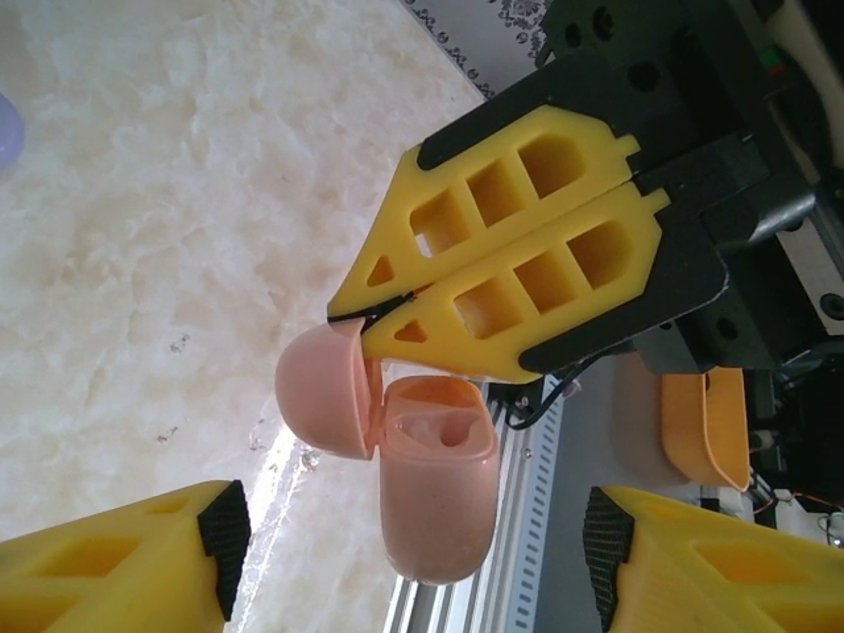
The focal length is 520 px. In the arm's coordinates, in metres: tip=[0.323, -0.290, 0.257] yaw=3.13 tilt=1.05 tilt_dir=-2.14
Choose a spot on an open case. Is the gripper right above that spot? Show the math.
Open case: pixel (429, 495)
Where the gripper would land: (417, 510)
Offset right in the picture ≈ -0.006 m (as if seen from straight overhead; perspective puts the point's pixel right of the landing spot)
Offset up in the picture ≈ 0.002 m
Picture right, in the arm's axes = (cos(yaw), sin(yaw)) = (cos(3.13), sin(3.13)) = (-1.000, 0.012)
Picture up, in the arm's axes = (-sin(yaw), cos(yaw)) = (-0.012, -1.000)
Move = offset right · picture right + offset up · picture up = -0.006 · (-1.000, 0.012) + 0.002 · (-0.012, -1.000) = (0.006, -0.002) m
Target = tip + move = (0.323, -0.290) + (0.006, -0.002) = (0.329, -0.292) m
Length of the move = √(0.006² + (-0.002)²) = 0.006 m
Lined up (within 0.02 m)? 0.006 < 0.02, so yes
